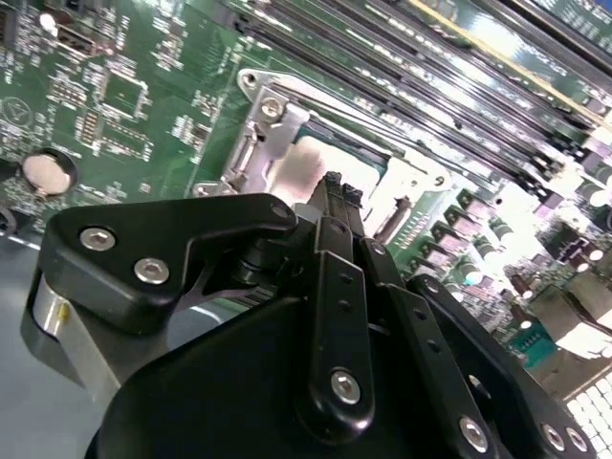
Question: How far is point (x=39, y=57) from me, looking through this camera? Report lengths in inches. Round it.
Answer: I'd say 6 in.

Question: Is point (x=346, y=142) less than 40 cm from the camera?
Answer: yes

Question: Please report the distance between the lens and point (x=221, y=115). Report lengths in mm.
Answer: Around 160 mm.

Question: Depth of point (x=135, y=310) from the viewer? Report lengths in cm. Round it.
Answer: The depth is 7 cm.

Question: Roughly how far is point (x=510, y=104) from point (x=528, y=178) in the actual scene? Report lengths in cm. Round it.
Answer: They're about 3 cm apart.

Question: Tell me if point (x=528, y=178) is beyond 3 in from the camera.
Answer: yes

